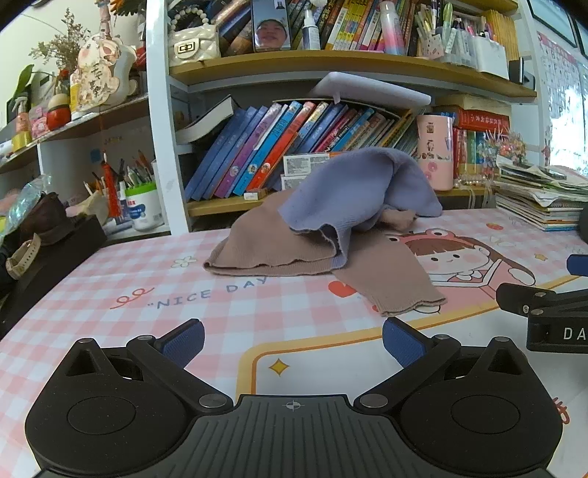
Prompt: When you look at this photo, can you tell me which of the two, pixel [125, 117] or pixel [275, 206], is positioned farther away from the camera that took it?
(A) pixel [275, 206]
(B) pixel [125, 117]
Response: (B) pixel [125, 117]

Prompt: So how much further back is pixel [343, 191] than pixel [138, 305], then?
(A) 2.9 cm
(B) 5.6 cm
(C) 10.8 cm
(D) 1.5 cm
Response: (C) 10.8 cm

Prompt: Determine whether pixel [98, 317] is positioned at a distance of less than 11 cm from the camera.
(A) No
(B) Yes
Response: (A) No

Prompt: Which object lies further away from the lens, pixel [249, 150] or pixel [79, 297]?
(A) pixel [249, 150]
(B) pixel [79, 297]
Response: (A) pixel [249, 150]

